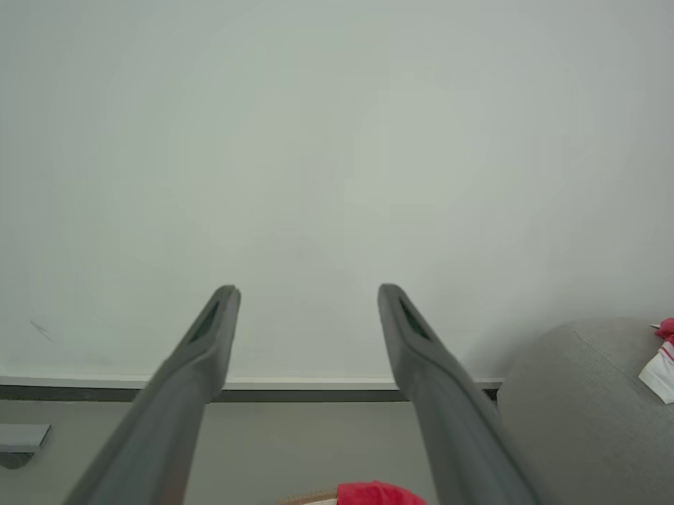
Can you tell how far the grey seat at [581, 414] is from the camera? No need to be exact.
54 cm
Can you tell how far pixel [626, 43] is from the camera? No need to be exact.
57 cm
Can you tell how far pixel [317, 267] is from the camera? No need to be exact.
62 cm
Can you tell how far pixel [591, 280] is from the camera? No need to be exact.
77 cm
